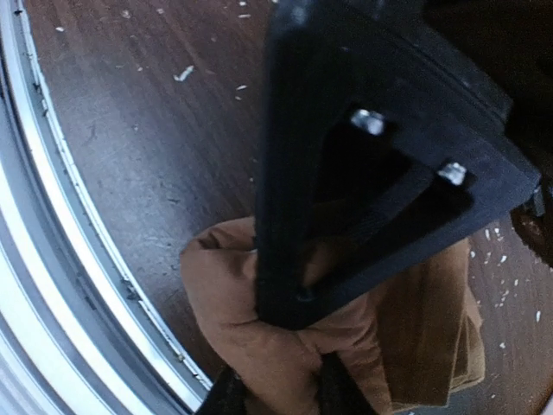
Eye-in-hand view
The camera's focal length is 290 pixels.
Does the brown cloth seen at [406, 339] lie left or right of the jaws?
(A) right
(B) left
(A) right
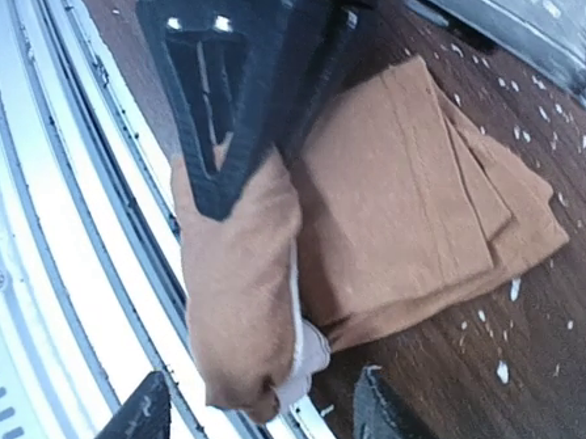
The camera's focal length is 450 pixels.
Does the brown cloth seen at [422, 215] lie left or right of the jaws?
(A) left
(B) right
(B) right
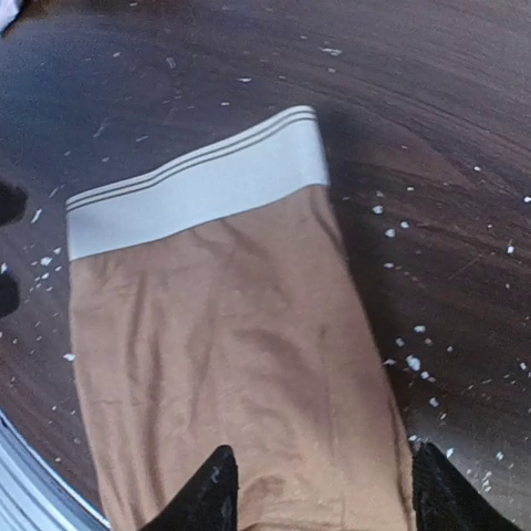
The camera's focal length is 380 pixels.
Does the brown underwear seen at [219, 326] lie left or right of the jaws?
(A) right
(B) left
(B) left
